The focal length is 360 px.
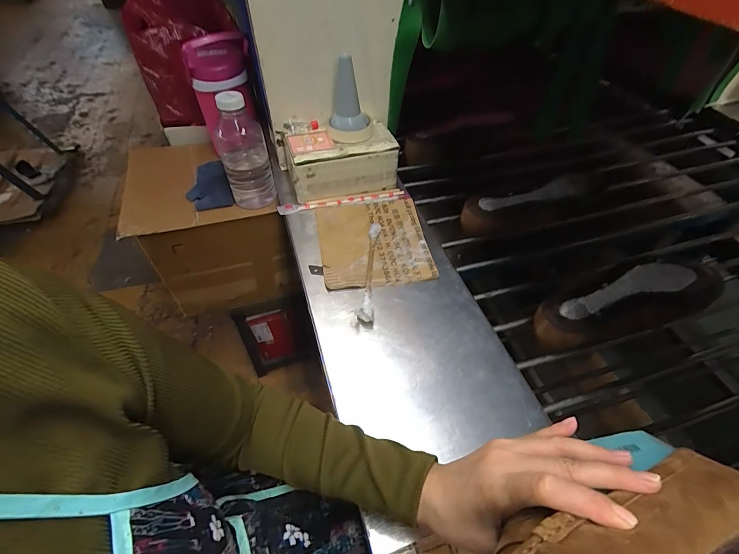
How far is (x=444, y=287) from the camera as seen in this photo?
0.553m

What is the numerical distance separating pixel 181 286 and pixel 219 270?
105 millimetres

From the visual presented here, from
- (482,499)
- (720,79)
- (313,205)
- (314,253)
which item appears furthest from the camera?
(720,79)

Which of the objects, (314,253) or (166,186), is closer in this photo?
(314,253)

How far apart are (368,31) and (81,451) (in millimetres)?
677

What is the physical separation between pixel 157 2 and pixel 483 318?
3.313 ft

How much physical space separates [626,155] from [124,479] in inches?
42.45

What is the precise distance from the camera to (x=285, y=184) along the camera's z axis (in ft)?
2.596

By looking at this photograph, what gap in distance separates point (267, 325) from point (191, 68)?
70.3 cm

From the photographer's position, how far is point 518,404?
0.440 m

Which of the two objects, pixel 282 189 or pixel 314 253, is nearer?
pixel 314 253

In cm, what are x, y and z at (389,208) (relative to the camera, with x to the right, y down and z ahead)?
(3.6, -12.5, 66.8)

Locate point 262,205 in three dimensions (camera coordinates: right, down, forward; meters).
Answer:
(-0.238, -0.160, 0.813)

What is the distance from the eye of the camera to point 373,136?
677mm

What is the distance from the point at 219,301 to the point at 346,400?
0.638m

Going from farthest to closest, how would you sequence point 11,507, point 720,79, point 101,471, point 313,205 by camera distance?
point 720,79, point 313,205, point 101,471, point 11,507

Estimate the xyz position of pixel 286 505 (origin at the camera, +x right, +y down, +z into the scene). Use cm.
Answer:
(-8.8, 24.0, 38.4)

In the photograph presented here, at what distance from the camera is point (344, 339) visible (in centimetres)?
49.2

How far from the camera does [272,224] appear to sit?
2.628ft

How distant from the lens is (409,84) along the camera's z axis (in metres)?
0.746

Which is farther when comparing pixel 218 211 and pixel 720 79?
pixel 720 79

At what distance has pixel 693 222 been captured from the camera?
1020 millimetres

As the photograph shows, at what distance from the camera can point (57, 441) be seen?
0.521 feet
